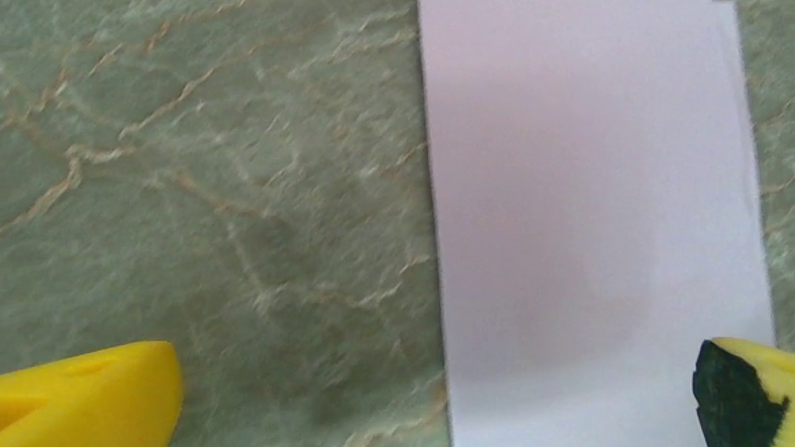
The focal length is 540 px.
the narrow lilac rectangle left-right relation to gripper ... right
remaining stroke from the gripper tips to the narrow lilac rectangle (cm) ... 5.5
